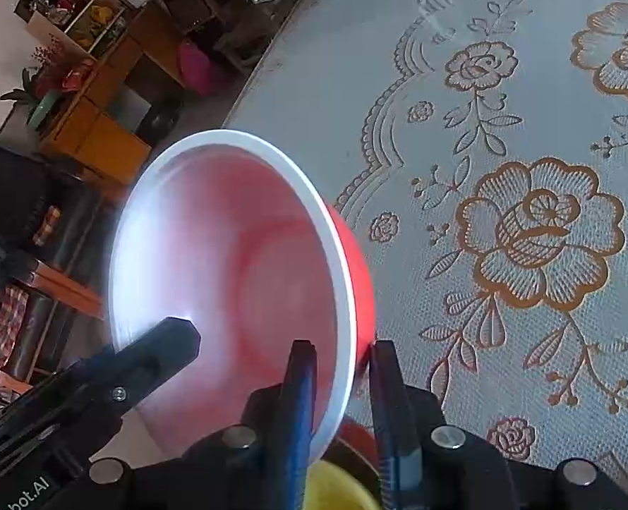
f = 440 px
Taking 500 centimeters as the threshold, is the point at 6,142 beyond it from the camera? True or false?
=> false
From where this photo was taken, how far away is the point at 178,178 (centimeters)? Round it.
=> roughly 15 centimeters
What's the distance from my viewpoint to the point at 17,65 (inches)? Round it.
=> roughly 86 inches
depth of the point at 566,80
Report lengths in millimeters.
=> roughly 222 millimeters
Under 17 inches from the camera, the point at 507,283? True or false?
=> true
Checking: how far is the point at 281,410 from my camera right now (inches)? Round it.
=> roughly 4 inches
